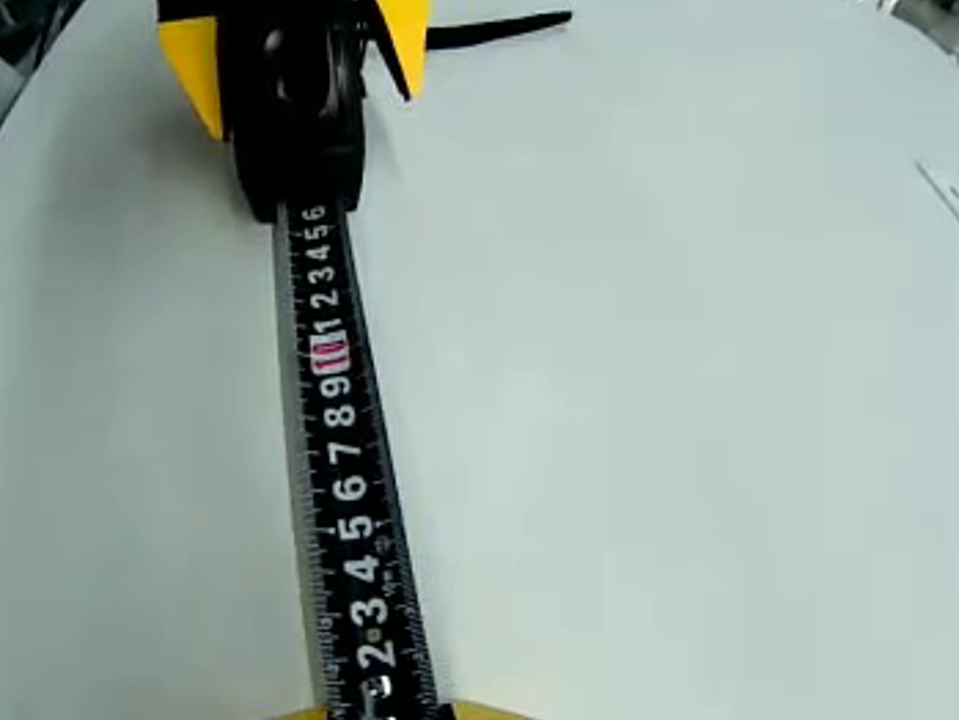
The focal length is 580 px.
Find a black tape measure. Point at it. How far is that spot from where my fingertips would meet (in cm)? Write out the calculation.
Where the fingertips would meet: at (412, 703), depth ≈ 12.5 cm
Black tape measure: at (380, 699), depth ≈ 11.5 cm
Forward = object depth − fingertip depth = 11.5 − 12.5 = -1.0 cm
Right of the fingertips ≈ -0.7 cm
Down from the fingertips ≈ -0.6 cm
Straight-line distance = √(forward² + right² + down²) = √((-1.0)² + (-0.7)² + (-0.6)²) = 1.4 cm
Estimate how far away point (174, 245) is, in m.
0.194
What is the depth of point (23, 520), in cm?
14.9
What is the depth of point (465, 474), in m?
0.153
